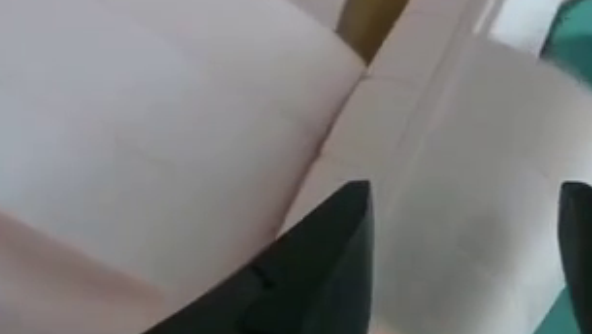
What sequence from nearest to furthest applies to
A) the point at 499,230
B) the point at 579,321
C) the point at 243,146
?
1. the point at 579,321
2. the point at 499,230
3. the point at 243,146

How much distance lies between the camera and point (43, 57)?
5.32 inches

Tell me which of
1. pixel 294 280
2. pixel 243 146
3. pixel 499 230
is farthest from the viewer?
pixel 243 146

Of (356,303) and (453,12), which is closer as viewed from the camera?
(356,303)

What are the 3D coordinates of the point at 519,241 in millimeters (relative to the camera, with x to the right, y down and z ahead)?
(45, 15, 124)

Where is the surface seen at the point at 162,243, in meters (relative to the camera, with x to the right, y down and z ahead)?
(-0.028, 0.016, 0.147)

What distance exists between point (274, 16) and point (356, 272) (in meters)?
0.08

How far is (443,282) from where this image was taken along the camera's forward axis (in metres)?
0.12

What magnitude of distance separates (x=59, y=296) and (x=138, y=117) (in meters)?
0.05

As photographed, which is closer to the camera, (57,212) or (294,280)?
(294,280)

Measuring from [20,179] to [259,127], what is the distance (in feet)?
0.16

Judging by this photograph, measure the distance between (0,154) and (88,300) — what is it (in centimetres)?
4.8

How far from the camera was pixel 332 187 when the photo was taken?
0.486 ft

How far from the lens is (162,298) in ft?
0.51

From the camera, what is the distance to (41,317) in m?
0.17

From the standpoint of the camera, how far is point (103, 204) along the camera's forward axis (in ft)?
0.47

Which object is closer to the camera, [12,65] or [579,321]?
[579,321]

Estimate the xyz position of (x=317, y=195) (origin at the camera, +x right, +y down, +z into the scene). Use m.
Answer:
(0.006, 0.006, 0.152)

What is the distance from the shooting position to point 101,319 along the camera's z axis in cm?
16.8

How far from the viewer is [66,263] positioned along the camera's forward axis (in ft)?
0.53

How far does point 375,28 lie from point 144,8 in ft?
0.38

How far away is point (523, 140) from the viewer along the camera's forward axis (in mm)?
128
